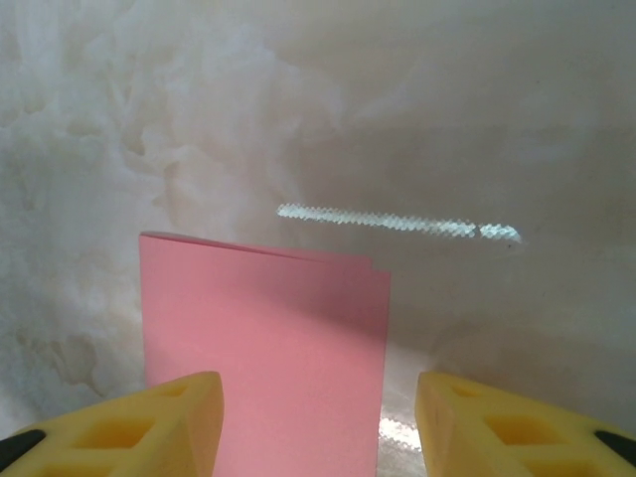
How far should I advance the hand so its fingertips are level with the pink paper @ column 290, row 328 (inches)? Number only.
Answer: 1.0
